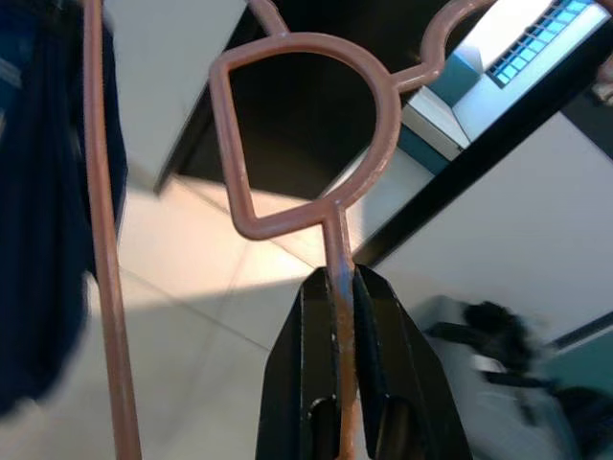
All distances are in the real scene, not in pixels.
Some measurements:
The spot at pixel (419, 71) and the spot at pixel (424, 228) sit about 45.0 inches from each other.
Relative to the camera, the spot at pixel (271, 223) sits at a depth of 4.4 inches.
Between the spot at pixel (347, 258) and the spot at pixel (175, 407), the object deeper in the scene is the spot at pixel (175, 407).
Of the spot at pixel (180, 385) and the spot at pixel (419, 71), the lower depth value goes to the spot at pixel (419, 71).
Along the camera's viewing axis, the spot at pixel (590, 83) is 36.8 inches out.
